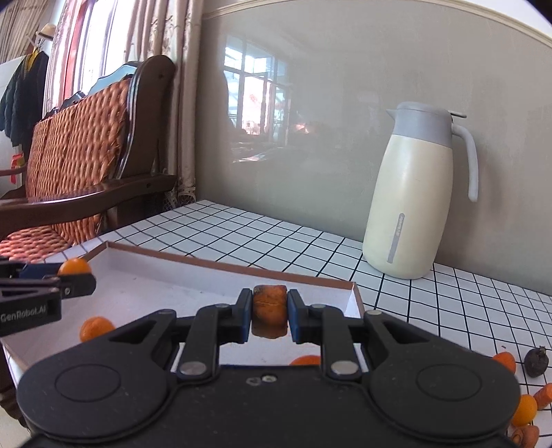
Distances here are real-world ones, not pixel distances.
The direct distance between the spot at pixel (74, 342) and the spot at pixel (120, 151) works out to 51.5 cm.
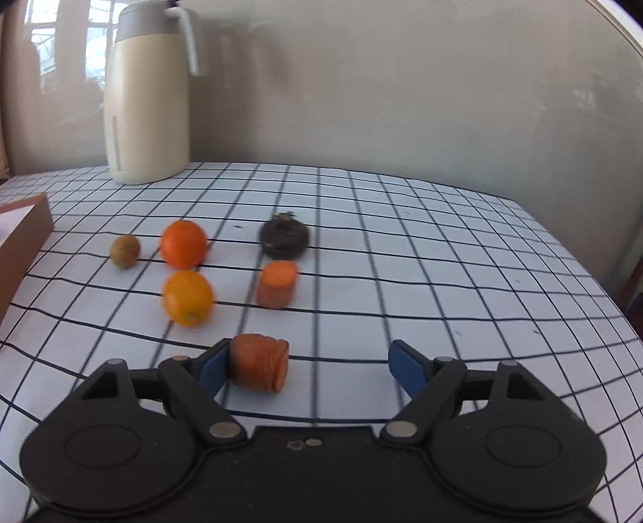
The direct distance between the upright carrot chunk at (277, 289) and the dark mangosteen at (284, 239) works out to 6.0 cm.
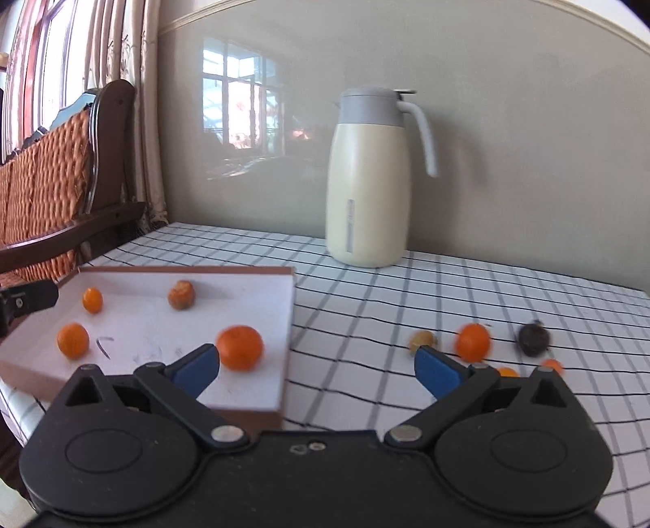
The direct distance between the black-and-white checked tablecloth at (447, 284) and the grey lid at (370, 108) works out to 28.0 cm.
